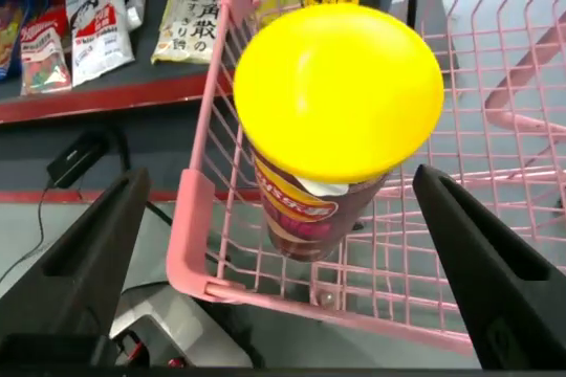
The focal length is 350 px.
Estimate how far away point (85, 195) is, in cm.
109.8
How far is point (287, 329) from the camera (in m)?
0.86
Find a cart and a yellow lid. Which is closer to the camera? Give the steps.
Cart: pixel (507, 142), depth ~ 84.5 cm
Yellow lid: pixel (340, 80), depth ~ 10.2 cm
Depths: 10.2 < 84.5
Closer to the camera: yellow lid
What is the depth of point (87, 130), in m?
1.12
